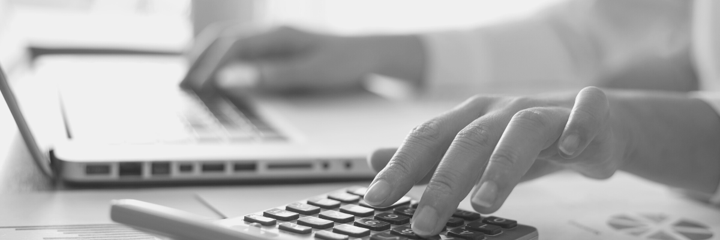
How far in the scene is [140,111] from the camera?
569 millimetres

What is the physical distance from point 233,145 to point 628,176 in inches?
12.9

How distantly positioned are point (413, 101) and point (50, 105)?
1.43 ft

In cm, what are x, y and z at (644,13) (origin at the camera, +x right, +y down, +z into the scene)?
(43, -16, 88)

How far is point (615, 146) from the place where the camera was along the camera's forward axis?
0.33 metres

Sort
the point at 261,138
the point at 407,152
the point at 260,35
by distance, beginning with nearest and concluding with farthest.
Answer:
the point at 407,152 < the point at 261,138 < the point at 260,35

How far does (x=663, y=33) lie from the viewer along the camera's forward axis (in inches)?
34.2

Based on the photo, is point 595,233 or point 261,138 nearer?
point 595,233

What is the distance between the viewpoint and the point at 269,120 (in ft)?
1.92

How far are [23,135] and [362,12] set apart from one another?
158 cm

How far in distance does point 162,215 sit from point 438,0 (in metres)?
1.52

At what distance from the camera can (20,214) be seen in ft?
1.04

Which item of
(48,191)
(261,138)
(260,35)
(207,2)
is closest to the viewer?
(48,191)

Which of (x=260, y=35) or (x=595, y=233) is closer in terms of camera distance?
(x=595, y=233)

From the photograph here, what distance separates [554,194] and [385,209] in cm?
17

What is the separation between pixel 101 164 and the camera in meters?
0.37

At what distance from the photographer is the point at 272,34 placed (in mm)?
818

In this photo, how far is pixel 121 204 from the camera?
226mm

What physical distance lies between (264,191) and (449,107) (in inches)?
14.3

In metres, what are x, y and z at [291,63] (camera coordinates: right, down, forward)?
(-0.10, -0.08, 0.81)

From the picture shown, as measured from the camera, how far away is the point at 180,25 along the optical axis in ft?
6.03

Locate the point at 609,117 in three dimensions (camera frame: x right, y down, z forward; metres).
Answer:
(0.14, 0.00, 0.34)

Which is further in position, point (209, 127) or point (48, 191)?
point (209, 127)
